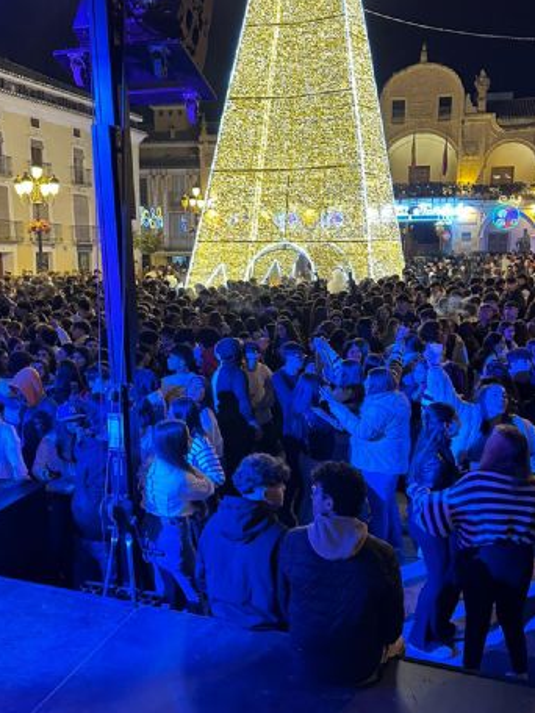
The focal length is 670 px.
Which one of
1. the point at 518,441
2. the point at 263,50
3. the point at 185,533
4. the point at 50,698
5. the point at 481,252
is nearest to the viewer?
the point at 50,698

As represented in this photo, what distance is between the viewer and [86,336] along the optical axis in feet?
25.5

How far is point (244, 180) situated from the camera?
49.7 feet

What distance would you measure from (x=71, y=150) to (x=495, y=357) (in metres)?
31.5

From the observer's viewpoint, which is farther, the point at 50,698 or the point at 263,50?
the point at 263,50

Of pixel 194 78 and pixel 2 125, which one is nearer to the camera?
pixel 194 78

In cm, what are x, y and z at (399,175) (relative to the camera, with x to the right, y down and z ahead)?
(841, -1153, 4307)

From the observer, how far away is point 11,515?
3.71m

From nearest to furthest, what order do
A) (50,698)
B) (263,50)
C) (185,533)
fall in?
(50,698) → (185,533) → (263,50)

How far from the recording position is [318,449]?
17.7 feet

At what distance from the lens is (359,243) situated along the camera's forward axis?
15.1m

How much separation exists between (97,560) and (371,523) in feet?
7.09

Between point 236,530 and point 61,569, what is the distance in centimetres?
181

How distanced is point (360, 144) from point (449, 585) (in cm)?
1210

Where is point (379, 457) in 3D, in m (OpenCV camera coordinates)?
(0.80, 0.72, 4.91)

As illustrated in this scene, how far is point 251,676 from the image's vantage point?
261 cm

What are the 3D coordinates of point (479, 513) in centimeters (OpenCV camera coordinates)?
(100, 74, 325)

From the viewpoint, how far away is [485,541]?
10.7 ft

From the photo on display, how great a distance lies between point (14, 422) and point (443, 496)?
3365 mm

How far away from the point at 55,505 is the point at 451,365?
3.20 m

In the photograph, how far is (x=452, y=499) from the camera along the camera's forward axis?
11.0 feet

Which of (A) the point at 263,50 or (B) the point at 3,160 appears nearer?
(A) the point at 263,50

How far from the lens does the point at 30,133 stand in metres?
30.6
